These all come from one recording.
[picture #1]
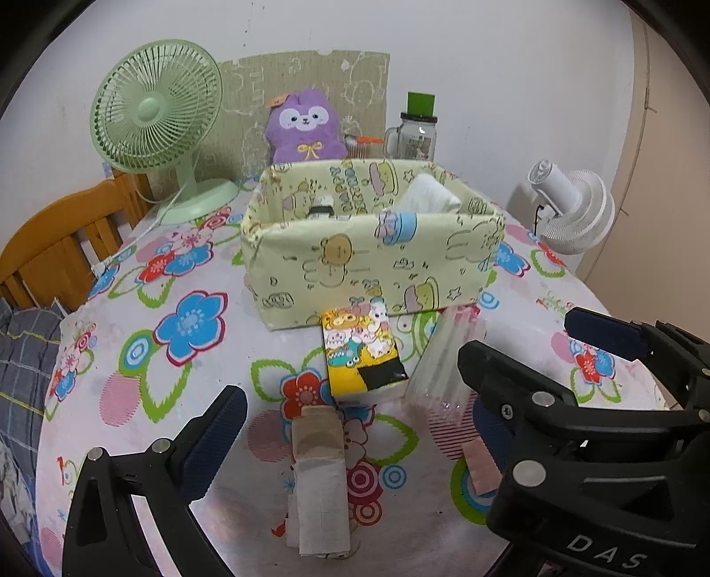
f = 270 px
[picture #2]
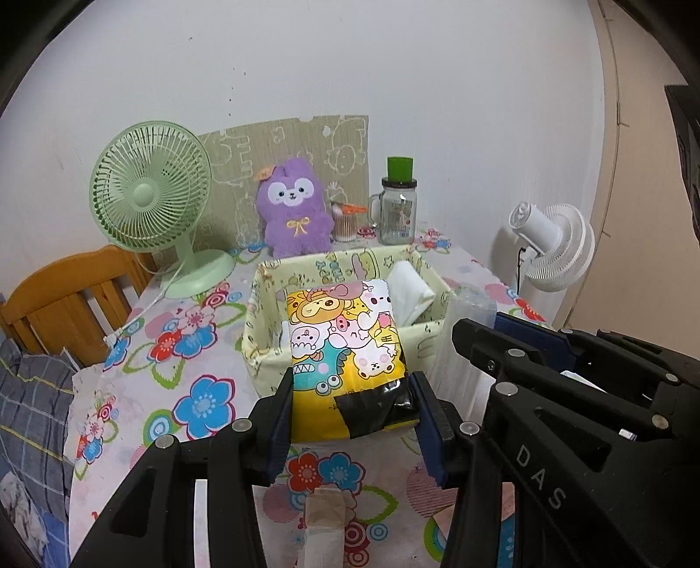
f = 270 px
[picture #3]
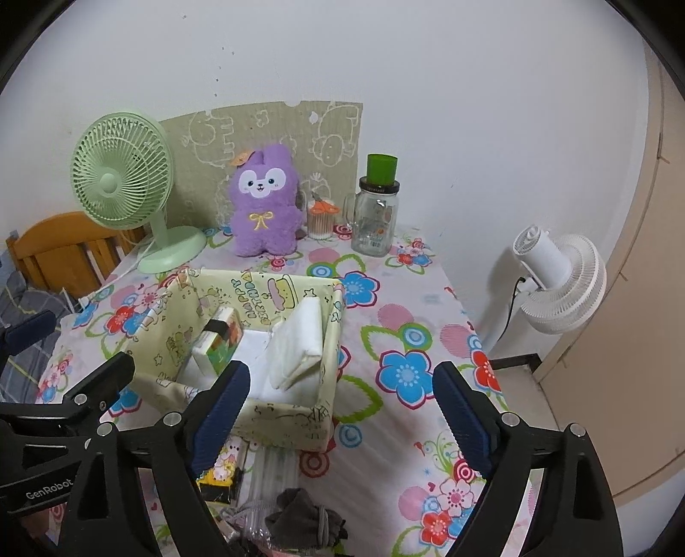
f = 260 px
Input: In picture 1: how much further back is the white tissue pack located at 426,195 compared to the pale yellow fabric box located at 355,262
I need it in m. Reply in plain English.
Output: The depth of the white tissue pack located at 426,195 exceeds that of the pale yellow fabric box located at 355,262 by 0.065 m.
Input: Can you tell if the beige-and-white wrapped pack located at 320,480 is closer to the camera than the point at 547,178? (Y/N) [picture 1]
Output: Y
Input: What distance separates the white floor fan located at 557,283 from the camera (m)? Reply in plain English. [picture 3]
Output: Looking through the camera, the white floor fan located at 557,283 is about 0.482 m away.
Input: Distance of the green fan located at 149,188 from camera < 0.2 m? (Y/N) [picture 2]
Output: N
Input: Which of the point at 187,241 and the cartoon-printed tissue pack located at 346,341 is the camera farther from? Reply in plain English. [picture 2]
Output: Of the point at 187,241 and the cartoon-printed tissue pack located at 346,341, the one with the larger depth is the point at 187,241.
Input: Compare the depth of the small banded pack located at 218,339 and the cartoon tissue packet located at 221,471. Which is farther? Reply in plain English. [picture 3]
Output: Of the small banded pack located at 218,339 and the cartoon tissue packet located at 221,471, the one sitting further away is the small banded pack.
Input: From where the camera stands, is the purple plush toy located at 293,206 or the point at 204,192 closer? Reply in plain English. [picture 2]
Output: Checking the purple plush toy located at 293,206 against the point at 204,192, the one with less depth is the point at 204,192.
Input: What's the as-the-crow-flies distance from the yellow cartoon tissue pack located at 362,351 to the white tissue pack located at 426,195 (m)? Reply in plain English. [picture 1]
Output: A string stretched from the yellow cartoon tissue pack located at 362,351 to the white tissue pack located at 426,195 would measure 0.164 m.
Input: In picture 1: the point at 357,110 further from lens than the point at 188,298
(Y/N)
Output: Y
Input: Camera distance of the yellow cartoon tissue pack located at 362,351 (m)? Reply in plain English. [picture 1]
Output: The yellow cartoon tissue pack located at 362,351 appears at a camera distance of 0.183 m.
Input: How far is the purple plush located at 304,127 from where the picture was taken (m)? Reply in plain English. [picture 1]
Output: The photo places the purple plush located at 304,127 at a depth of 0.394 m.
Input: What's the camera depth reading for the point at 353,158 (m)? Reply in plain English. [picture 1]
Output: Seen from the camera, the point at 353,158 lies at a depth of 0.484 m.
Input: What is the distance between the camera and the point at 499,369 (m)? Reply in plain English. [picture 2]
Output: The point at 499,369 is at a depth of 0.085 m.
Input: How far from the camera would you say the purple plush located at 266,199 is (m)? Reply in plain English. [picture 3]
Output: In camera coordinates, the purple plush located at 266,199 has a depth of 0.434 m.
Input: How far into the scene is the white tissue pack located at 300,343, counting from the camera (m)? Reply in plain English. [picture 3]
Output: The distance from the camera to the white tissue pack located at 300,343 comes out to 0.228 m.
